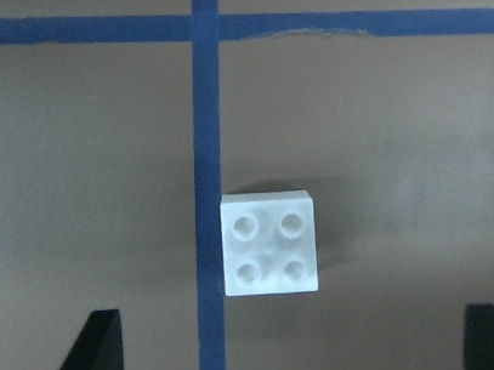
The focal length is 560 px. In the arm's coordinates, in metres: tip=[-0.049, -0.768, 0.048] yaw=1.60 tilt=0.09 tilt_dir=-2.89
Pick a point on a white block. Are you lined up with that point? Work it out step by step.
White block: pixel (268, 229)
Going straight down, the gripper lands at: (284, 281)
Error right in the image ≈ -0.005 m
Error up in the image ≈ 0.018 m
Image right, in the arm's axes = (cos(yaw), sin(yaw)) = (cos(1.60), sin(1.60)) = (-0.029, 1.000)
Image up, in the arm's axes = (-sin(yaw), cos(yaw)) = (-1.000, -0.029)
Move = error right * image right + error up * image up = -0.005 * (-0.029, 1.000) + 0.018 * (-1.000, -0.029) = (-0.018, -0.006) m
Target = tip + move = (-0.049, -0.768) + (-0.018, -0.006) = (-0.067, -0.774) m
Distance to move = sqrt((-0.018)^2 + (-0.006)^2) = 0.019 m
Lined up (within 0.02 m)? 0.019 < 0.02, so yes
